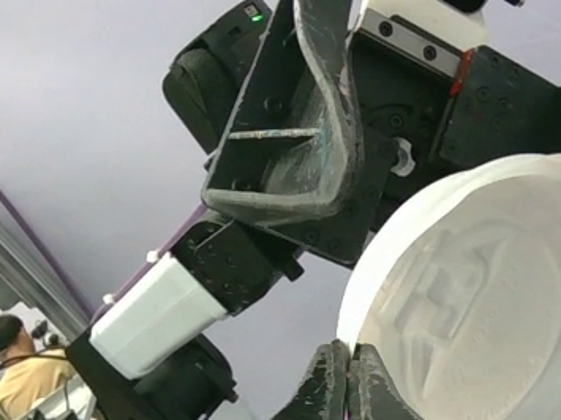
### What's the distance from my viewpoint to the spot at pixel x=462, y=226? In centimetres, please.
around 15.6 centimetres

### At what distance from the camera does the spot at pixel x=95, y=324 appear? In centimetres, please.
around 54.9 centimetres

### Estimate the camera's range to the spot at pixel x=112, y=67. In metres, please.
around 0.823 metres

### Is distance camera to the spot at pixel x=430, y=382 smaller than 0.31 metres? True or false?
true

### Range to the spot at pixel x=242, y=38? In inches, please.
around 12.9 inches

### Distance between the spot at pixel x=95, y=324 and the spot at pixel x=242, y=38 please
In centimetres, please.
around 30.6 centimetres

